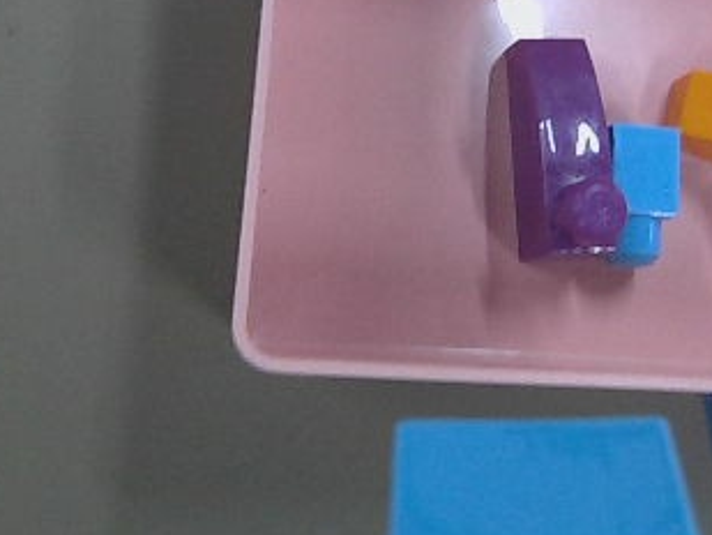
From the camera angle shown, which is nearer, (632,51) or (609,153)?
(609,153)

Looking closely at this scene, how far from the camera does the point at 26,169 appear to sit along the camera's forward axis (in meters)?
0.433

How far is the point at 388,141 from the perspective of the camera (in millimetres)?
459

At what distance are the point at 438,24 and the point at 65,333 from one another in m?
0.203

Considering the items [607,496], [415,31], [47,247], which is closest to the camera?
[607,496]

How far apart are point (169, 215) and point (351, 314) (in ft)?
0.277

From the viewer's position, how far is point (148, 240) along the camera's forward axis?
43.8 cm

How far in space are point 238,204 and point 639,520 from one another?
34.2 cm

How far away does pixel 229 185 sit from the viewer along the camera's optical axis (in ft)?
1.462

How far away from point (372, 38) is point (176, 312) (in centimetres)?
14.3

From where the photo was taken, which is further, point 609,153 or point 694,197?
point 694,197

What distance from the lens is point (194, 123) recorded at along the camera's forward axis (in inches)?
17.53

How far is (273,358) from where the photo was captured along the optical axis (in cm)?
34.7

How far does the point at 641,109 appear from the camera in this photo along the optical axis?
1.585ft

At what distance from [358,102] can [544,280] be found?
0.369 feet

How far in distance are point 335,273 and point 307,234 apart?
0.020m

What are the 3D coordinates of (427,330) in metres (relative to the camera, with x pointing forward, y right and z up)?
(0.456, 0.030, -0.027)

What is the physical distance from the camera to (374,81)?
46.0cm

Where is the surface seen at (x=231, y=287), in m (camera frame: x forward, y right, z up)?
(0.443, -0.050, -0.008)

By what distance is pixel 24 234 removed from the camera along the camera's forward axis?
431 millimetres

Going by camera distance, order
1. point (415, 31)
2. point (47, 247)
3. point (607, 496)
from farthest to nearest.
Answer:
point (415, 31), point (47, 247), point (607, 496)

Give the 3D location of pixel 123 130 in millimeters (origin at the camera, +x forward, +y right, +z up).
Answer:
(440, -94, 56)

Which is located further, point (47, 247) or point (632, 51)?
point (632, 51)
